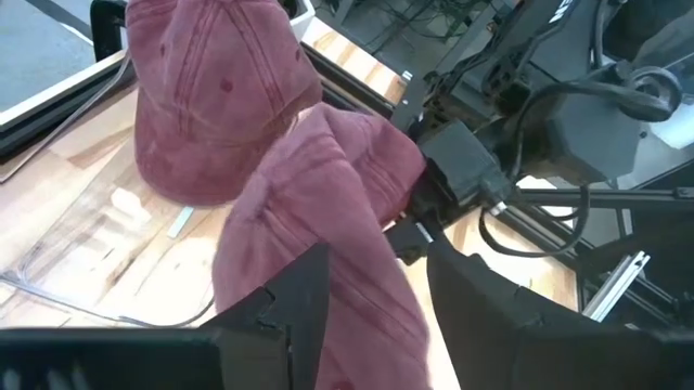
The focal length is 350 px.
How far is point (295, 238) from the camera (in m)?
0.115
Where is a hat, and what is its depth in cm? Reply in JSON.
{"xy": [228, 75], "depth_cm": 27.5}
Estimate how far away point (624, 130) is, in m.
0.224
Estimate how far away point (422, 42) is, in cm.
228.1
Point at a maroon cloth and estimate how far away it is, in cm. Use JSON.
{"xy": [333, 178], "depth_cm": 11.2}
